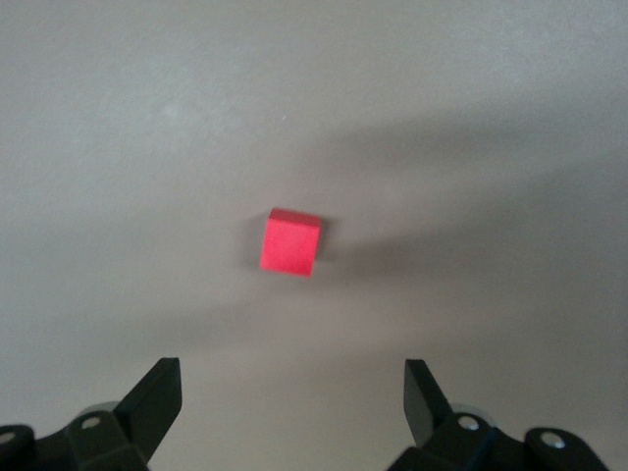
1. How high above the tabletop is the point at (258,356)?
0.00 m
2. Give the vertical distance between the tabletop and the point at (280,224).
0.03 m
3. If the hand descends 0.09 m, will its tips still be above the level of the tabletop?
yep
